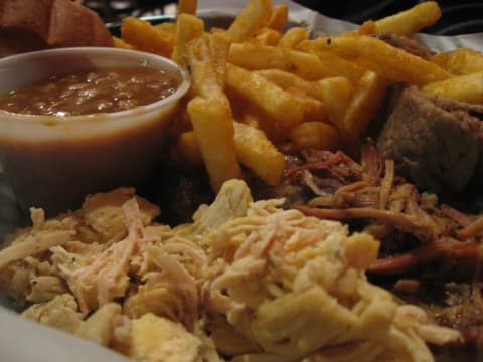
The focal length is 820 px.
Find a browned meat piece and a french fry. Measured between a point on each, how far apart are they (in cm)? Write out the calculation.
Browned meat piece: at (405, 44), depth ≈ 45.5 cm
French fry: at (383, 59), depth ≈ 42.7 cm
Gap across the image ≈ 2.1 cm
Depth gap = 45.5 - 42.7 = 2.8 cm
Straight-line distance = √(gap across the image² + depth gap²) = √(2.1² + 2.8²) = 3.5 cm
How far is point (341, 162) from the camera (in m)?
0.422
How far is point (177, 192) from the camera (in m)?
0.448
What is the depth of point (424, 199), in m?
0.401
